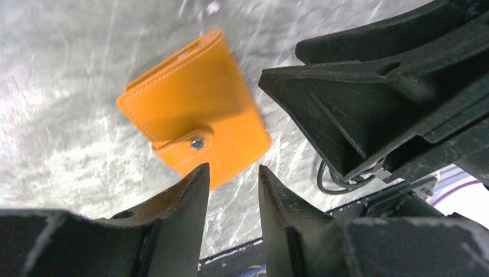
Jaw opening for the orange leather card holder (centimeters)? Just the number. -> 7.4
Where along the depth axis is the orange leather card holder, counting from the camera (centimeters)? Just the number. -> 15.6
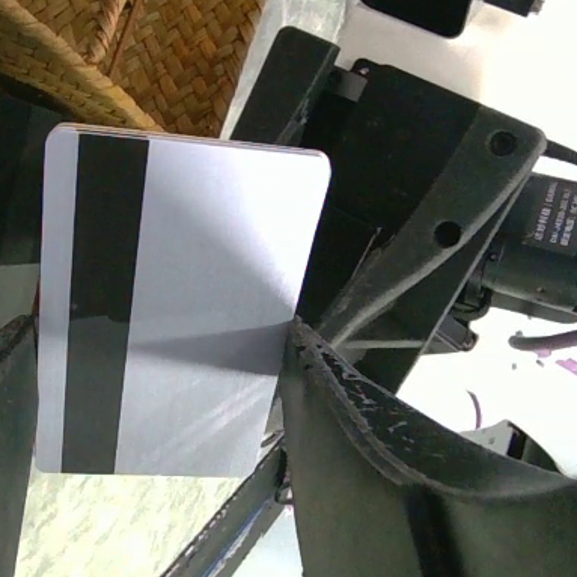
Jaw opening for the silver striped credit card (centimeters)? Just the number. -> 5.4
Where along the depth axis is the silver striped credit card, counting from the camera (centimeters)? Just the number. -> 12.9
